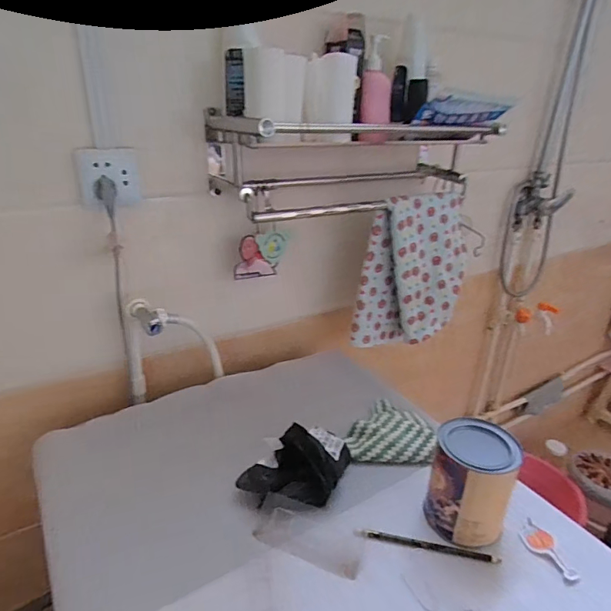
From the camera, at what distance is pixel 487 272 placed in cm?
130.0

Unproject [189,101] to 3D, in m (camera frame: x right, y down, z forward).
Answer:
(-0.191, -0.335, 0.742)

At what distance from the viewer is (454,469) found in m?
0.53

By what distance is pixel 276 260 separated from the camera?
2.879 feet

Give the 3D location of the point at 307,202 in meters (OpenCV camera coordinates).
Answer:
(0.005, -0.251, 1.101)

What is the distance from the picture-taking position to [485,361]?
4.719 feet

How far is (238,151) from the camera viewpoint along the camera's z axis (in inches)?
27.87

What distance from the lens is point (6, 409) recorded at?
33.91 inches

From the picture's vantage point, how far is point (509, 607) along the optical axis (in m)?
0.49

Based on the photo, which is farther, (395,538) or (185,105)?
(185,105)

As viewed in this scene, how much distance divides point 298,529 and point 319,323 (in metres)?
0.54

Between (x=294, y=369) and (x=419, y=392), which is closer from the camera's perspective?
(x=294, y=369)

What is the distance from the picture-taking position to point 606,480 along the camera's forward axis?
1491 millimetres

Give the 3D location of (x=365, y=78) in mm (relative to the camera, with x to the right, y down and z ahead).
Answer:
(108, -413, 820)

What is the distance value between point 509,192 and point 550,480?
3.369 feet

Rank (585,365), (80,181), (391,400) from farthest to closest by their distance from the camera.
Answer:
(585,365) → (391,400) → (80,181)

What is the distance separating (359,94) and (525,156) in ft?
2.16

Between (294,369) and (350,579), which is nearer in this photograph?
(350,579)

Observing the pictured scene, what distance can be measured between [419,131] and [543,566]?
690mm

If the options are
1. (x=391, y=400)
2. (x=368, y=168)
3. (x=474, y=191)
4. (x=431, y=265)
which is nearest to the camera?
(x=391, y=400)

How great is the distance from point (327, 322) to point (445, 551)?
1.880ft

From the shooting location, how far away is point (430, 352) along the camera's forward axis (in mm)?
1317

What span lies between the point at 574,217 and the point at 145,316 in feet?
5.38
